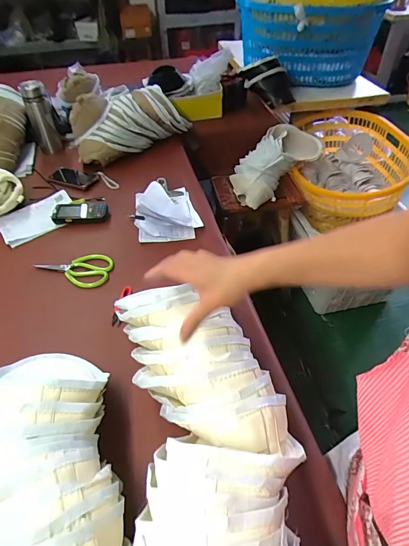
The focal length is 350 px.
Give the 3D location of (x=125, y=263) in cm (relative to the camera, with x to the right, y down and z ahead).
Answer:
(-19.5, -2.3, 87.5)

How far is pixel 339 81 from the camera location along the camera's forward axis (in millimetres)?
1414

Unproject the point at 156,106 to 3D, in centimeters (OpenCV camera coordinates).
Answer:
(-16.0, -56.2, 119.2)

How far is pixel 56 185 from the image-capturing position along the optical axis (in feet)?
3.615

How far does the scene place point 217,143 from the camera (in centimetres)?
138.0

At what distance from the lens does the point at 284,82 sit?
1418 millimetres

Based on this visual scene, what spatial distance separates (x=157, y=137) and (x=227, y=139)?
310 millimetres

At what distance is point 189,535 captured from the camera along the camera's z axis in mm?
355

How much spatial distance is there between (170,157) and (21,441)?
0.960m

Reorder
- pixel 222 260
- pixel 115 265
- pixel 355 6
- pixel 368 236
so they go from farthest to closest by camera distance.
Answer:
1. pixel 355 6
2. pixel 115 265
3. pixel 222 260
4. pixel 368 236

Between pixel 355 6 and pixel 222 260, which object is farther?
pixel 355 6

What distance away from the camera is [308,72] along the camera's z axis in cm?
139.4

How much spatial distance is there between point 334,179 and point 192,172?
687 mm

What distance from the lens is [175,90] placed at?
4.412 feet

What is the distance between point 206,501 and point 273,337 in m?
1.195

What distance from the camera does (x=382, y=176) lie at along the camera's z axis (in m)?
1.412

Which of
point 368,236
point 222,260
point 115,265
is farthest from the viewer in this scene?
point 115,265

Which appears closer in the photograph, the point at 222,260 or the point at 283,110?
the point at 222,260

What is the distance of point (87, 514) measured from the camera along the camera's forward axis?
39.2 cm

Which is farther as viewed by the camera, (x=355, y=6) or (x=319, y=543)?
(x=355, y=6)

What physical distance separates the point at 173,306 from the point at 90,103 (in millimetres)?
900

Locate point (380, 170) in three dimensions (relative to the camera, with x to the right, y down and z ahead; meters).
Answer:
(0.713, -0.412, 1.429)

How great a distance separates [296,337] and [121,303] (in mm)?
1021
